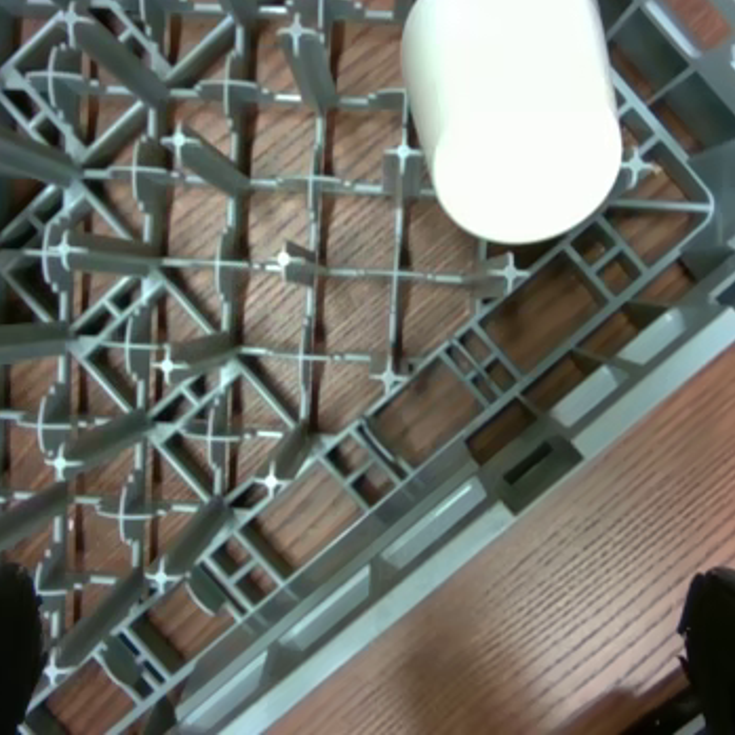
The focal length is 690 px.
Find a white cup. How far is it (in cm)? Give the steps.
Location: (506, 72)
Opposite edges: (415, 120), (611, 89)
Size in the image = √((611 − 415)² + (120 − 89)²) = 198 px
Physical size ≈ 6.0 cm
Depth = focal length × physical size / size in the image = 690 × 6.0 / 198 = 20.9 cm
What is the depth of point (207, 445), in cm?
31.9
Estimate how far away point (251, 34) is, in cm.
30.8
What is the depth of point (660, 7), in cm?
24.3
